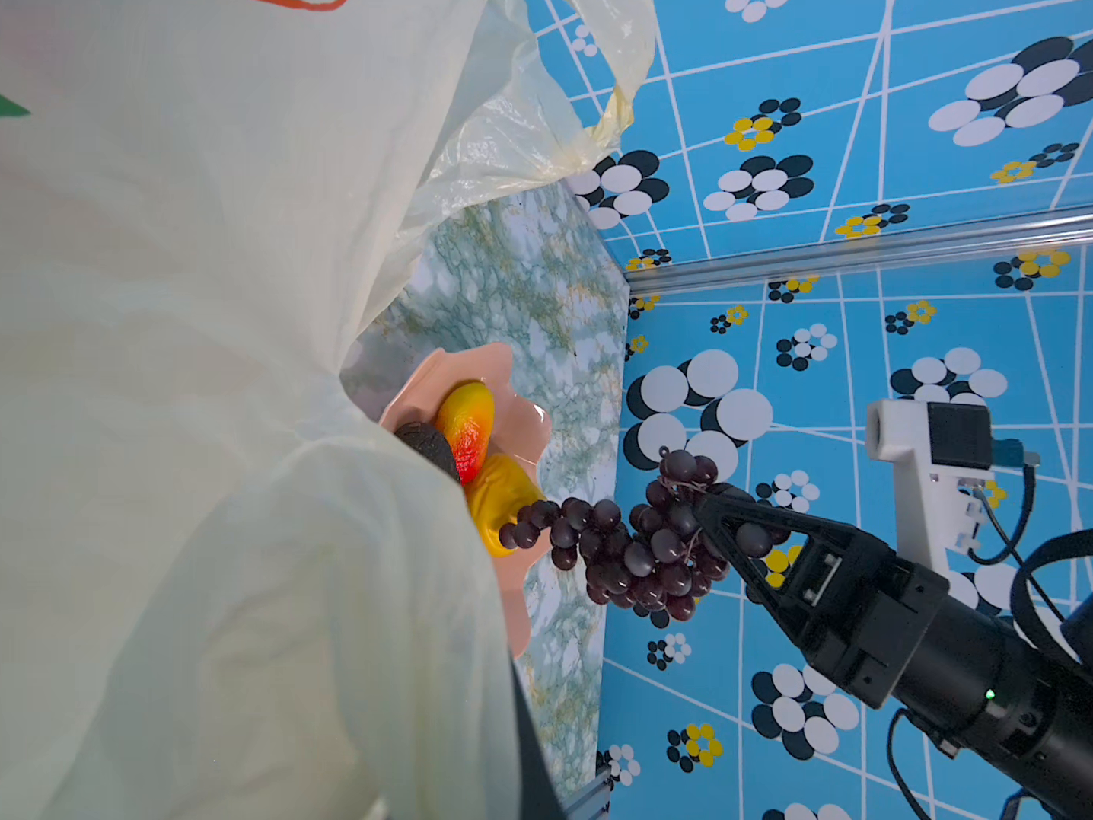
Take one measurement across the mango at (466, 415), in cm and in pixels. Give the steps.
Physical size ≈ 6.0 cm
Edge pixels: (454, 389), (486, 458)
Apparent size = √((486 − 454)² + (458 − 389)²) = 76 px
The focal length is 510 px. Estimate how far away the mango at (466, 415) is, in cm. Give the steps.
Depth = focal length × physical size / apparent size = 510 × 6.0 / 76 = 40.3 cm
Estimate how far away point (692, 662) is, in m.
0.724
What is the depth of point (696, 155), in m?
0.664
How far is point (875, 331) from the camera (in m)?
0.728
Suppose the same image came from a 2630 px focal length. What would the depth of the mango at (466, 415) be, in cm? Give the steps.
Depth = focal length × physical size / apparent size = 2630 × 6.0 / 76 = 207.6 cm
